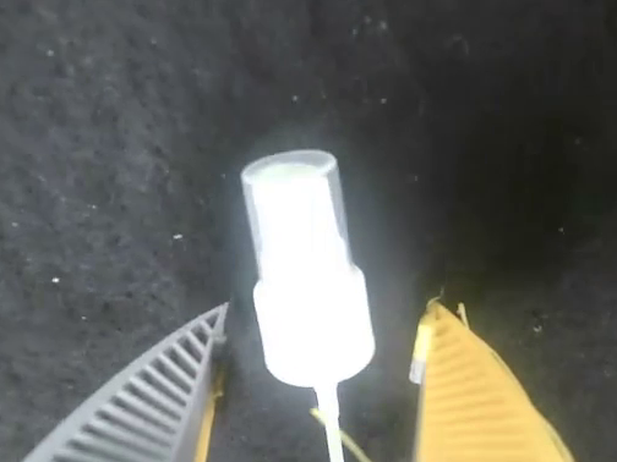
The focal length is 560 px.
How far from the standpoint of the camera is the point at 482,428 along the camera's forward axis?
0.089m

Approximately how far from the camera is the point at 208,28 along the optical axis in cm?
10.2

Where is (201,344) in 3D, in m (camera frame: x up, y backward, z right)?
(-0.023, -0.110, -0.021)

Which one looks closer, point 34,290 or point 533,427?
point 533,427

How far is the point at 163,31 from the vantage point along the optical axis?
0.101 meters

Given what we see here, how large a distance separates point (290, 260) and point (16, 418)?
85 mm

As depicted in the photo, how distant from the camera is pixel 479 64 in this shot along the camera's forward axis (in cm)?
10.7

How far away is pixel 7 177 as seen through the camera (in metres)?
0.110

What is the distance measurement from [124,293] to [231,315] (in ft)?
0.079

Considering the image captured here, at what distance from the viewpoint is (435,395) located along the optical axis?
0.097m

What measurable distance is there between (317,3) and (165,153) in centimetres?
4.0

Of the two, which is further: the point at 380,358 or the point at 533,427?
the point at 380,358

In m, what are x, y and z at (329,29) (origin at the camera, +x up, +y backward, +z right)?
(0.037, -0.103, 0.004)

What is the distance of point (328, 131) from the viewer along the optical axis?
11.0cm

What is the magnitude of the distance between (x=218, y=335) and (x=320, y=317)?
0.89 inches

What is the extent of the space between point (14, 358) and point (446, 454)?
98 mm

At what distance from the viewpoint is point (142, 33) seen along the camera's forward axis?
0.333 feet

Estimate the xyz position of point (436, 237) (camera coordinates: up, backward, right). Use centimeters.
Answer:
(-0.1, -12.1, 2.8)

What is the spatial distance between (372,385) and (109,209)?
2.92 inches

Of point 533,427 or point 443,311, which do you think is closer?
point 533,427

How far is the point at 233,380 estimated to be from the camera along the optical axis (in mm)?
133
